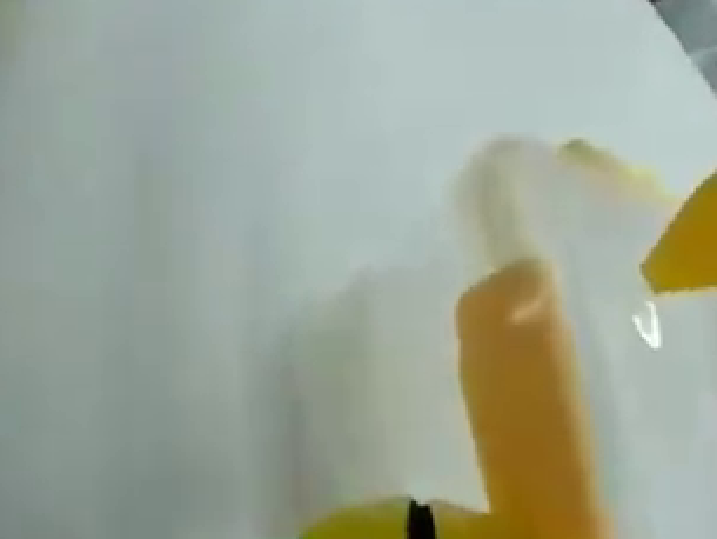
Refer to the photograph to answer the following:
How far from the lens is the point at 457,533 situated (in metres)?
0.085

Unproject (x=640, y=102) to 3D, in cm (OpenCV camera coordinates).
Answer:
(33.5, -20.8, 50.5)

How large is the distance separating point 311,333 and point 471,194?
4.92 inches

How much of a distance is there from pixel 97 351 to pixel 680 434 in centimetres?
31.7

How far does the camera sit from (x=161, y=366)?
145 millimetres

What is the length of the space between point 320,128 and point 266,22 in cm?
7.7

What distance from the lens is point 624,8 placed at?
2.577 feet

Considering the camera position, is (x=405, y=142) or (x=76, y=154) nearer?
(x=76, y=154)

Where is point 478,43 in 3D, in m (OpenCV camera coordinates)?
(0.088, -0.176, 0.347)

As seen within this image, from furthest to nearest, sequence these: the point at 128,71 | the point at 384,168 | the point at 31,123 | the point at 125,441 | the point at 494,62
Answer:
the point at 494,62 → the point at 384,168 → the point at 128,71 → the point at 31,123 → the point at 125,441

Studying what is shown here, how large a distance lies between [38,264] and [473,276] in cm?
18.1

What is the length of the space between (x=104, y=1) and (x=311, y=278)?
17.6cm

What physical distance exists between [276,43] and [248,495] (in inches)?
8.24

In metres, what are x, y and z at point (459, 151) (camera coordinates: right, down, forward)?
(0.055, -0.066, 0.266)

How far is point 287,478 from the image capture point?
146mm

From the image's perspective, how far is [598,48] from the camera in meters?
0.520

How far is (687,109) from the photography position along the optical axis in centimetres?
64.0

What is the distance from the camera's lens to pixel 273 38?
237 millimetres

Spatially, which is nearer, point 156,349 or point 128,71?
point 156,349

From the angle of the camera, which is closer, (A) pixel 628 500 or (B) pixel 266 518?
(B) pixel 266 518

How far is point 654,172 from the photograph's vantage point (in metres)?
0.411

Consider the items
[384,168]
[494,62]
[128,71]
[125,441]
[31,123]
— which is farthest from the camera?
[494,62]

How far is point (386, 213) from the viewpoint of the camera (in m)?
0.218
